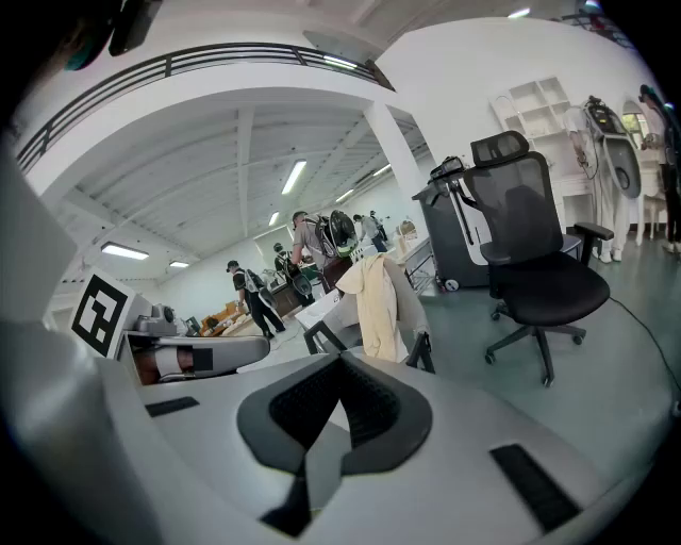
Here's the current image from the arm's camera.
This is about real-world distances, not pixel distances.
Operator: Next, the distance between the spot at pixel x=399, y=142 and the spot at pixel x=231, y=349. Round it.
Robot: That's roughly 241 cm.
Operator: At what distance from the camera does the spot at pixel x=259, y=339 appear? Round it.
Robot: The spot at pixel x=259, y=339 sits about 14 cm away.
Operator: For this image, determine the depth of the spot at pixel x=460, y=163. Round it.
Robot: Looks like 96 cm.
